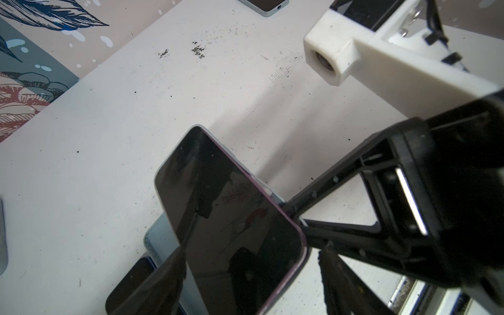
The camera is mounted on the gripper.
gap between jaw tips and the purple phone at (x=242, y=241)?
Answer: 2.6 cm.
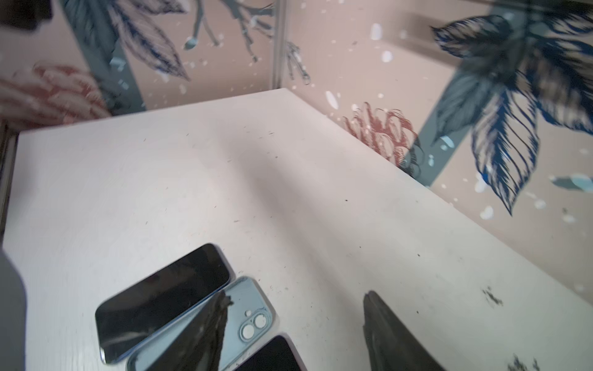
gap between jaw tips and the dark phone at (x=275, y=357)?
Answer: 20.1 cm.
